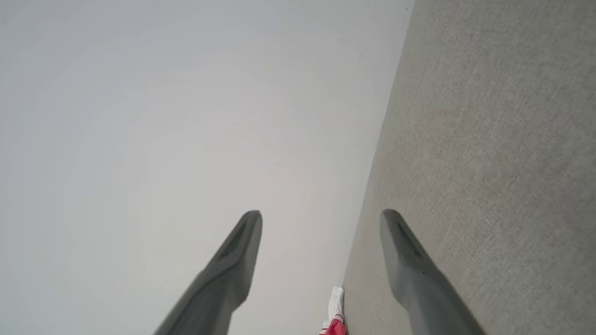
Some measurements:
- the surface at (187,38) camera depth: 51.0 cm.
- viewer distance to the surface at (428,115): 25.5 cm.
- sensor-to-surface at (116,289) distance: 76.7 cm.
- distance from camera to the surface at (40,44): 49.9 cm.
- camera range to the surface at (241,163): 62.2 cm.
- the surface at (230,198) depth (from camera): 65.8 cm.
